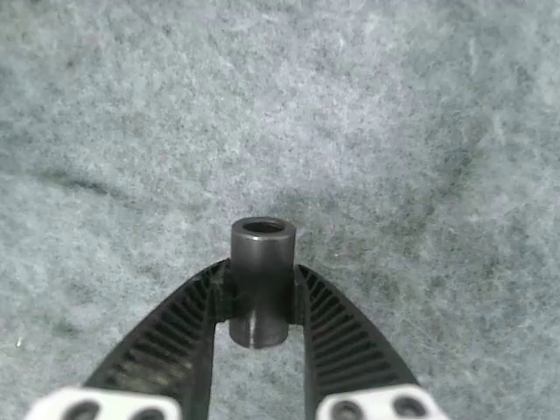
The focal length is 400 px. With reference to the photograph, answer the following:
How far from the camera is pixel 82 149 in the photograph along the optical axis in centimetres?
14.3

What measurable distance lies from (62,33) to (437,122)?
0.455ft

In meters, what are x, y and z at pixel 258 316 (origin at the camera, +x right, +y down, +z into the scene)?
(-0.005, 0.032, 0.117)

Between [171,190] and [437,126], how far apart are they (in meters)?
0.099

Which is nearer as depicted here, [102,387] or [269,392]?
[102,387]

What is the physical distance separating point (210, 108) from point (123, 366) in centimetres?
9.3

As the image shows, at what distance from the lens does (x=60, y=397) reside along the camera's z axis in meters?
0.068

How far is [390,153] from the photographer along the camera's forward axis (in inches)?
5.68

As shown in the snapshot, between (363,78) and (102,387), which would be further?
(363,78)

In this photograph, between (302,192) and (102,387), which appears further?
(302,192)

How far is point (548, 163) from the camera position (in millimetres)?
145

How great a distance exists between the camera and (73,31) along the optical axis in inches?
5.59

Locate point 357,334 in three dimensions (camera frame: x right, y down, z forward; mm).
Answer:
(19, 31, 95)

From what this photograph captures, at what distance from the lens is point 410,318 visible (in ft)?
0.474

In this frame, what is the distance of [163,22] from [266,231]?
85 millimetres

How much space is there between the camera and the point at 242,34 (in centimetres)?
14.3

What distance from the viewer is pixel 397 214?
5.68 inches

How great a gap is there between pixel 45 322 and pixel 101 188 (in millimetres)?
52

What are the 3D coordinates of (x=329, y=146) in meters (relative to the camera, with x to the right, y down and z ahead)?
(0.019, -0.022, 0.144)

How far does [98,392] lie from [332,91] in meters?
0.117

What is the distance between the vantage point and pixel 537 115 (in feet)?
0.476
